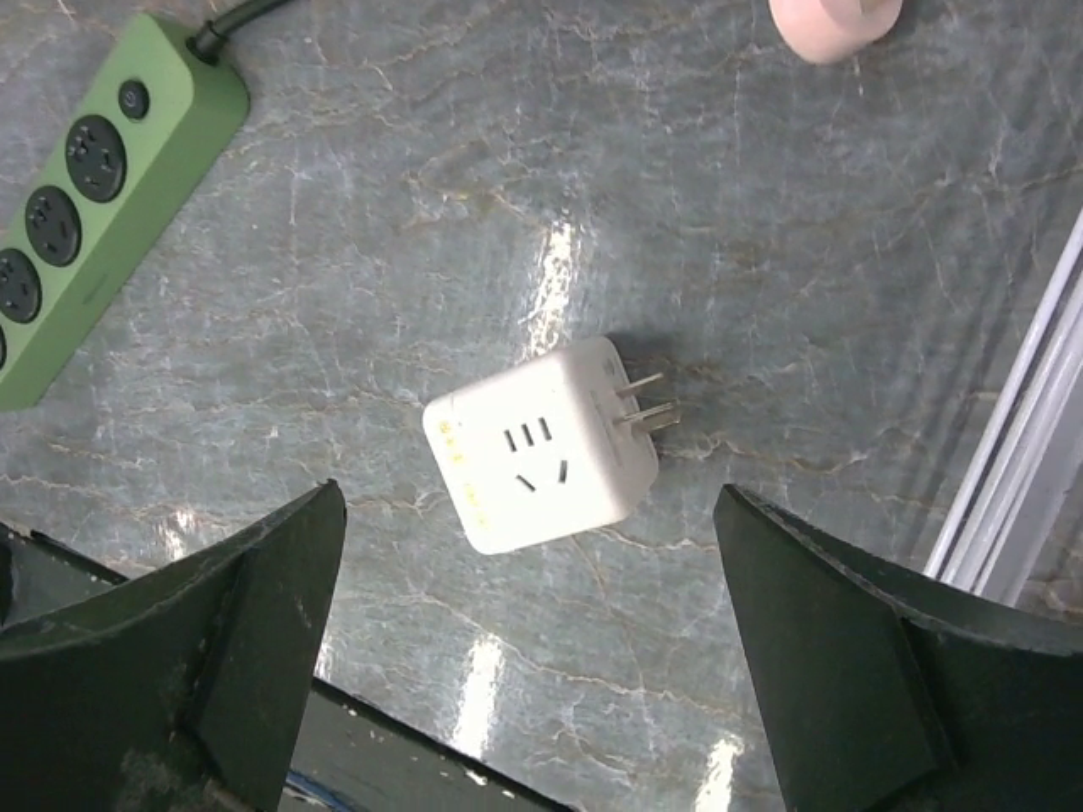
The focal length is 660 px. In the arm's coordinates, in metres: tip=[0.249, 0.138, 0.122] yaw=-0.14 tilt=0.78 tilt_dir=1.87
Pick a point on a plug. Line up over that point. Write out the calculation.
Plug: pixel (544, 447)
Spot straight below the gripper: (603, 445)
Error right in the image ≈ -0.018 m
Error up in the image ≈ -0.002 m
Image right, in the arm's axes = (cos(yaw), sin(yaw)) = (cos(-0.14), sin(-0.14)) = (0.990, -0.140)
Image up, in the arm's axes = (-sin(yaw), cos(yaw)) = (0.140, 0.990)
Move = error right × image right + error up × image up = -0.018 × (0.990, -0.140) + (-0.002) × (0.140, 0.990) = (-0.018, 0.001) m
Goal = tip + move = (0.249, 0.138) + (-0.018, 0.001) = (0.231, 0.139) m
Length of the move = √((-0.018)² + 0.001²) = 0.018 m
Lined up already (within 0.02 m)? 0.018 < 0.02, so yes
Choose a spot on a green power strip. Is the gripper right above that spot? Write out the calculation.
Green power strip: pixel (159, 114)
Spot straight below the gripper: (603, 445)
Error right in the image ≈ -0.198 m
Error up in the image ≈ 0.120 m
Image right, in the arm's axes = (cos(yaw), sin(yaw)) = (cos(-0.14), sin(-0.14)) = (0.990, -0.140)
Image up, in the arm's axes = (-sin(yaw), cos(yaw)) = (0.140, 0.990)
Move = error right × image right + error up × image up = -0.198 × (0.990, -0.140) + 0.120 × (0.140, 0.990) = (-0.179, 0.147) m
Goal = tip + move = (0.249, 0.138) + (-0.179, 0.147) = (0.070, 0.285) m
Length of the move = √((-0.179)² + 0.147²) = 0.232 m
Lined up (within 0.02 m)? 0.232 ≥ 0.02, so no
